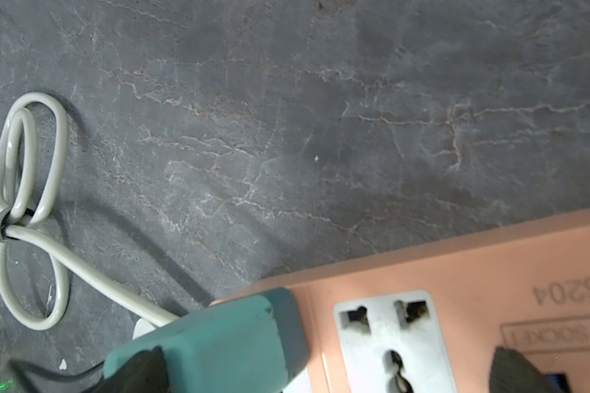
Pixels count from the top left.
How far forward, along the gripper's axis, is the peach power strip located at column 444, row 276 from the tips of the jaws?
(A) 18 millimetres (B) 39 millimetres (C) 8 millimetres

A

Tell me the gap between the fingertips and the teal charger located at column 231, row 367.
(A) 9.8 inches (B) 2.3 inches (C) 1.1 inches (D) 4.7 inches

C

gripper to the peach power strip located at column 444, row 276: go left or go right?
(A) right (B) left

A

